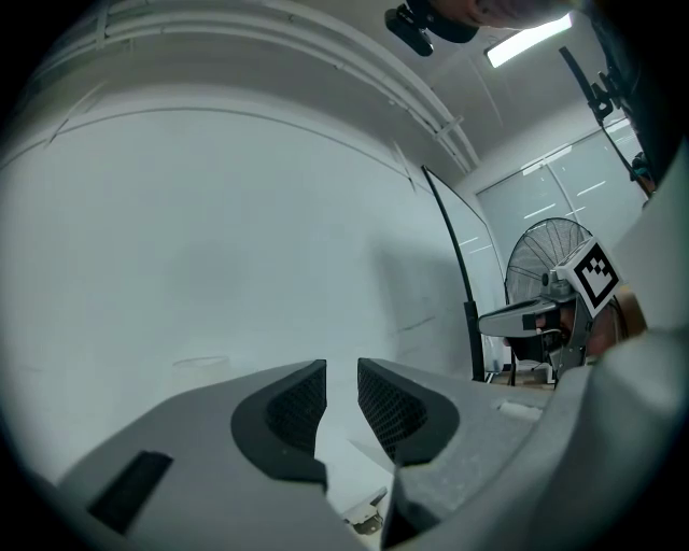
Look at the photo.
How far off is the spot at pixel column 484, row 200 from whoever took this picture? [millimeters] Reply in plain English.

The spot at pixel column 484, row 200 has a depth from the camera of 1765 millimeters.

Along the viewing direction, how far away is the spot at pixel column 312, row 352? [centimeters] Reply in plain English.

The estimated depth of the spot at pixel column 312, row 352 from the camera is 46.1 centimeters.

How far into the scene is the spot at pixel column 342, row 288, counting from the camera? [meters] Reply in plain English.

The spot at pixel column 342, row 288 sits 0.584 meters from the camera.

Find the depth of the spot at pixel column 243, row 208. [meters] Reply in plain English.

From the viewpoint of this photo, the spot at pixel column 243, row 208 is 0.460 meters away.

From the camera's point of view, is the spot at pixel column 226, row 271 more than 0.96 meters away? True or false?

false

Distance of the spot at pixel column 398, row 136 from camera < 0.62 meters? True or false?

false

